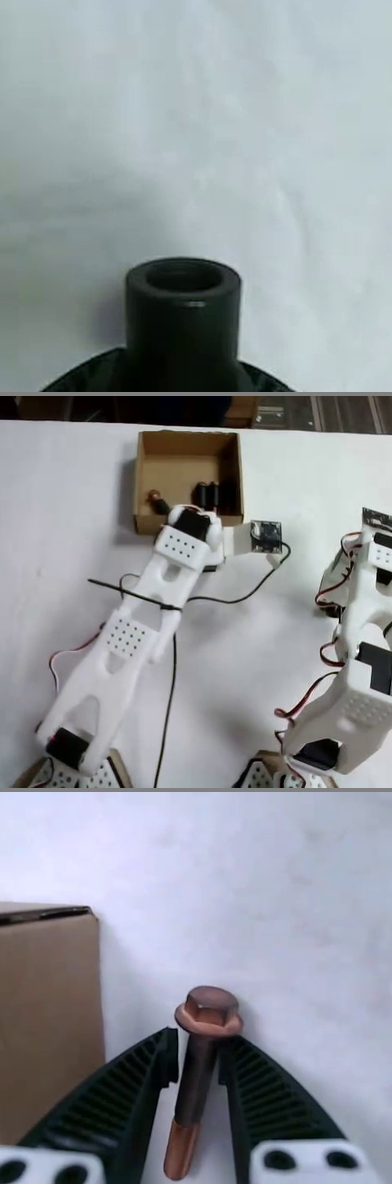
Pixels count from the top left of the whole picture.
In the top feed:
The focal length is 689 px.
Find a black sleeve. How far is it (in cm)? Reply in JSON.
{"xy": [183, 357], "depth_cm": 11.5}
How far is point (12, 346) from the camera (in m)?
0.14
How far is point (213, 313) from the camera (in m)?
0.11
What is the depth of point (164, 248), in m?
0.13
